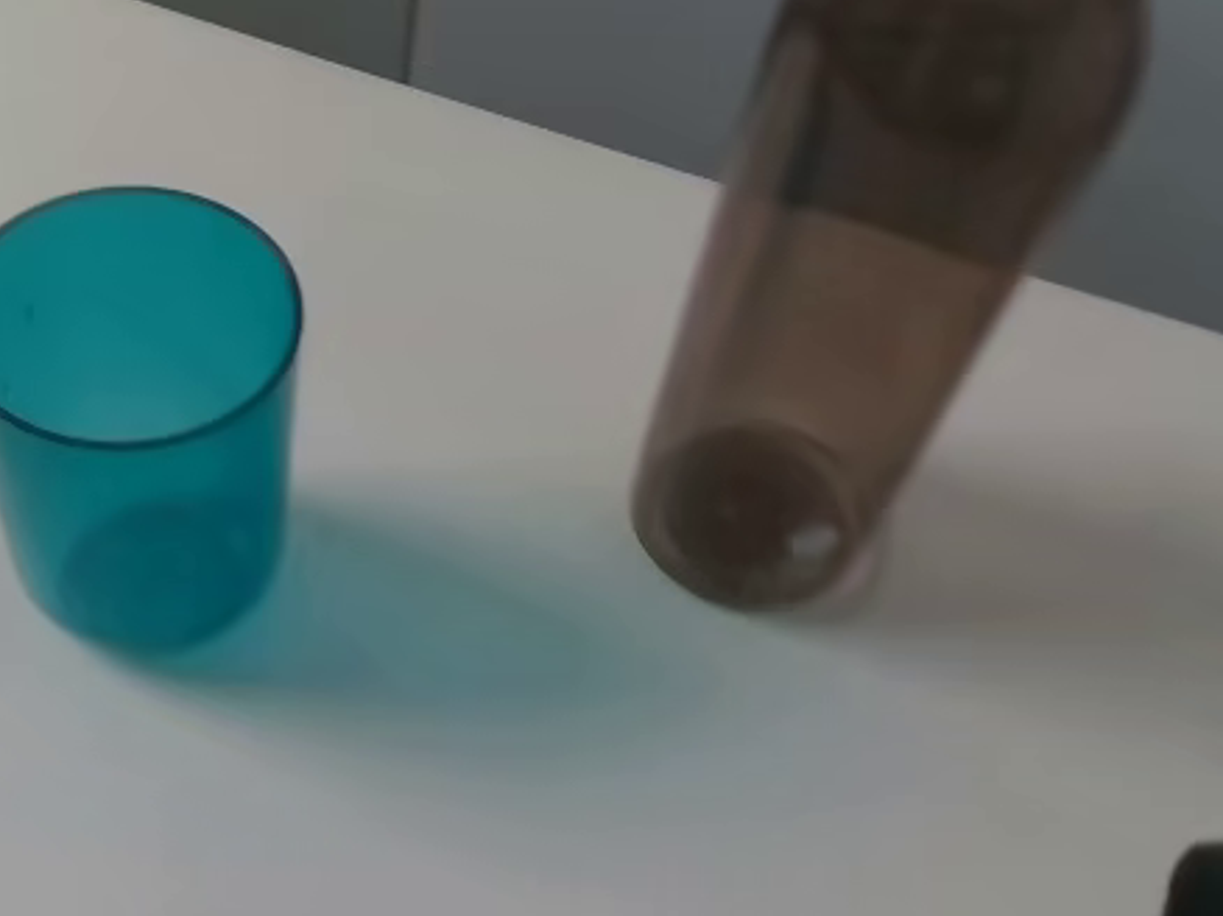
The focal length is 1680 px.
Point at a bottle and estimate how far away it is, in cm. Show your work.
Pixel: (883, 244)
Edges: (743, 126), (1048, 228)
Size in the image = √((1048 - 743)² + (228 - 126)²) = 322 px
Real size ≈ 6.1 cm
Depth = focal length × real size / size in the image = 1680 × 6.1 / 322 = 31.8 cm
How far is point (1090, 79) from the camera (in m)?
0.293
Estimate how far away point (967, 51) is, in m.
0.291
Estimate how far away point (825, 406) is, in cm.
36.6
